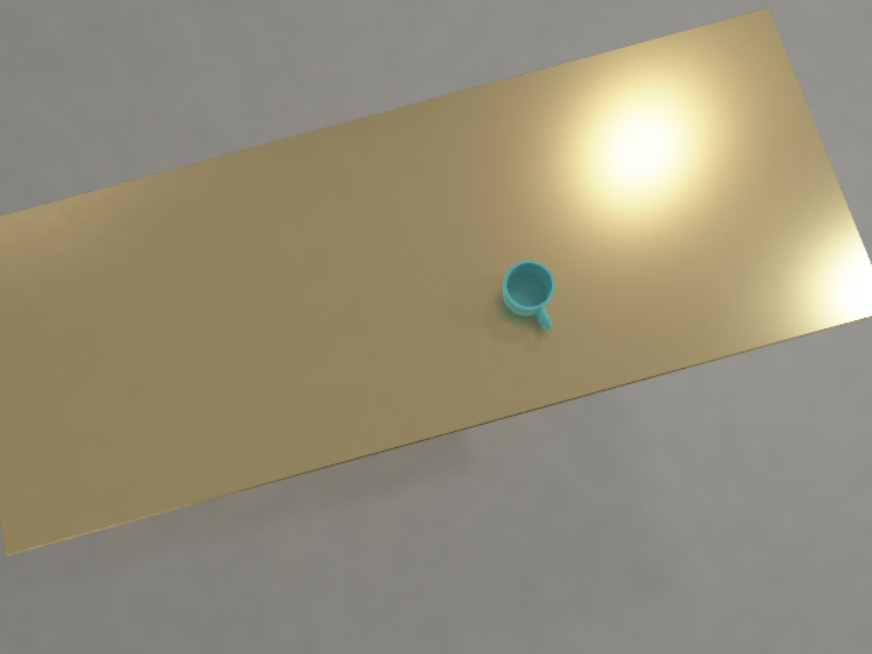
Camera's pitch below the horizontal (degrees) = 80
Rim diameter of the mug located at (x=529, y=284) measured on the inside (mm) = 63
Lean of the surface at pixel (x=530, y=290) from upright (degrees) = 90
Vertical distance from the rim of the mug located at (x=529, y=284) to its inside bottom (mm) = 51
